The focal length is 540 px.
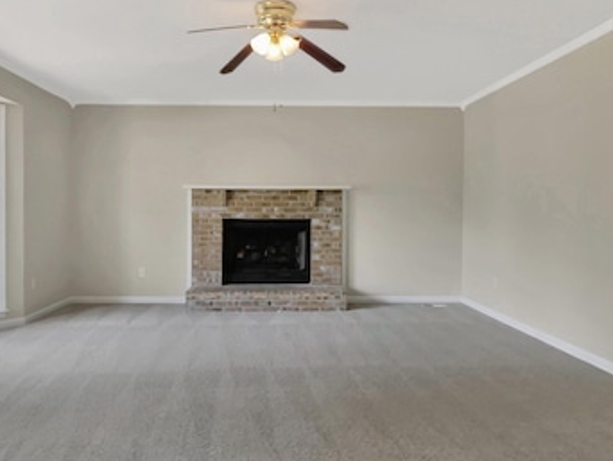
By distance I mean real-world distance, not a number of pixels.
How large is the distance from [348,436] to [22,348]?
121 inches

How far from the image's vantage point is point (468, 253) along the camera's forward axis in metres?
6.84

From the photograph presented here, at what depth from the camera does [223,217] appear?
22.2 feet

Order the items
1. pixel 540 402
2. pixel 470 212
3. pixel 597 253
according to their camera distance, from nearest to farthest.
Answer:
pixel 540 402, pixel 597 253, pixel 470 212

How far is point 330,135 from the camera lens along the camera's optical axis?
22.7 feet

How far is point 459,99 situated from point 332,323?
316 centimetres

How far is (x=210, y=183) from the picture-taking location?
6.74 meters

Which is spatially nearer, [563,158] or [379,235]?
[563,158]

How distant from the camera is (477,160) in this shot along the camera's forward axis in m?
6.59

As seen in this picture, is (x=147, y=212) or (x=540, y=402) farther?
(x=147, y=212)

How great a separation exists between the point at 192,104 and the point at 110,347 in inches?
133

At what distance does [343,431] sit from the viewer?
282 centimetres

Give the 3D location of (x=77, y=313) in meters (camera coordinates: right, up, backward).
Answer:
(-2.59, -0.94, -5.95)

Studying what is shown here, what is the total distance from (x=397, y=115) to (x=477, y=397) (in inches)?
170

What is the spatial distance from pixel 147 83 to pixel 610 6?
4.09 meters

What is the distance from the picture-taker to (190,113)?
22.2 ft

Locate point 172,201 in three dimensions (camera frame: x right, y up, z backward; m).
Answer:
(-1.67, 0.34, -6.71)

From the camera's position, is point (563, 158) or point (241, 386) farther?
point (563, 158)

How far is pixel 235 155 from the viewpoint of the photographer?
6.79 metres

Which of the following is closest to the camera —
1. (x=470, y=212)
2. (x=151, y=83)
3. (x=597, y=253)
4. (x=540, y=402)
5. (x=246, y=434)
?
(x=246, y=434)

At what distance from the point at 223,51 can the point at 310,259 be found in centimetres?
305

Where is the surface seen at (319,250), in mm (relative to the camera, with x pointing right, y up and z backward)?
(156, -264, -6862)

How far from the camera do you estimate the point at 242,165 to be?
268 inches
